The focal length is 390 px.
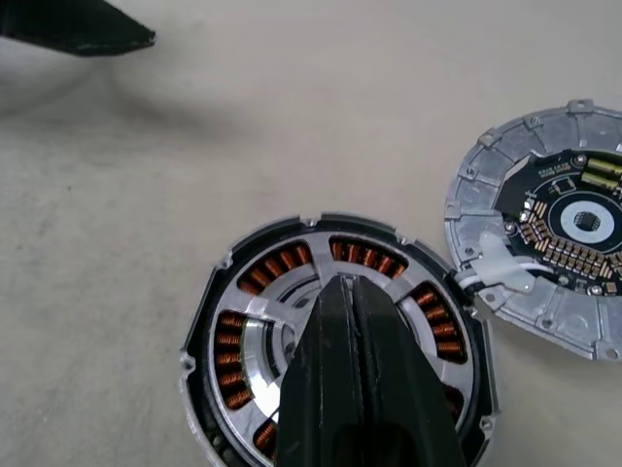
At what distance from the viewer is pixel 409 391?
0.204ft

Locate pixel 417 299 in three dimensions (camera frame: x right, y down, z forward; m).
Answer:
(0.031, 0.018, 0.106)

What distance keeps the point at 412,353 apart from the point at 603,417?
0.253 feet

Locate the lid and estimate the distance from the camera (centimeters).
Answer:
(555, 228), 11.4 centimeters

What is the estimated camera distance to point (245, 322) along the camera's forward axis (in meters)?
0.103

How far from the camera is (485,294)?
10.8 centimetres

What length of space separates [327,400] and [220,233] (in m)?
0.088

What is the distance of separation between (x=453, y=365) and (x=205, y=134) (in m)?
0.134

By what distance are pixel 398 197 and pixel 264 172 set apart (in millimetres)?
55

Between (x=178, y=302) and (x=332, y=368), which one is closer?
(x=332, y=368)

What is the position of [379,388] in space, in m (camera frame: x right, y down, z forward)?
(0.012, 0.026, 0.063)

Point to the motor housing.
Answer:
(305,313)

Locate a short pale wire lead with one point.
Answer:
(534,267)

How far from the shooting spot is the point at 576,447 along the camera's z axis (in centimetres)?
9.9

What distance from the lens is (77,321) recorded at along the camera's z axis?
11.9 cm

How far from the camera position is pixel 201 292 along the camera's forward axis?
0.126 metres

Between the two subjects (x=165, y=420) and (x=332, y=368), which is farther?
(x=165, y=420)

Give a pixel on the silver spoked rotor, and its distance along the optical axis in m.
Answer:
(261, 326), 0.103 m

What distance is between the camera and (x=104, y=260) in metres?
0.129

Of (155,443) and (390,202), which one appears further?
(390,202)

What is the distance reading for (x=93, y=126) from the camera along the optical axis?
0.165 m
